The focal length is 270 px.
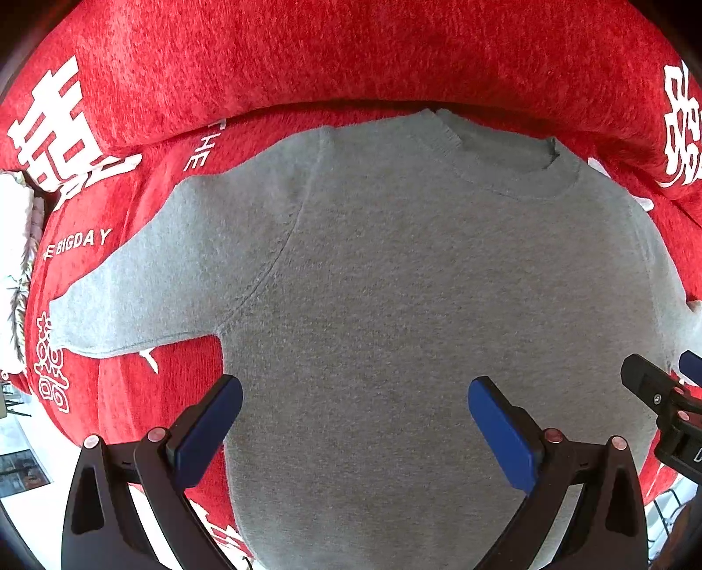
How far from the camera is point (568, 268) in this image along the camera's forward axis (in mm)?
169

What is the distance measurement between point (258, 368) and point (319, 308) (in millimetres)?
61

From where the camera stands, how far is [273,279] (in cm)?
18.8

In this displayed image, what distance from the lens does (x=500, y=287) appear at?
0.573ft

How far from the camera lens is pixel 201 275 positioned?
18.9 cm

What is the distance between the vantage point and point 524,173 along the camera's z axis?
0.191 m

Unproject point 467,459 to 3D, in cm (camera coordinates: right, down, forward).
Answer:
(8.2, 11.4, 15.3)

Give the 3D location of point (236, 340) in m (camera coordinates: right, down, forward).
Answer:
(-0.084, 0.030, 0.181)

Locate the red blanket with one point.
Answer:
(351,57)

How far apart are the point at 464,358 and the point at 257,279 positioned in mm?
157

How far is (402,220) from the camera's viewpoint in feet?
0.621

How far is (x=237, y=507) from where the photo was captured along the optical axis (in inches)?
6.13

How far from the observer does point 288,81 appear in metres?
0.175

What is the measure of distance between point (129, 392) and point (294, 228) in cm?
22.4

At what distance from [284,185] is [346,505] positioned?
250 mm
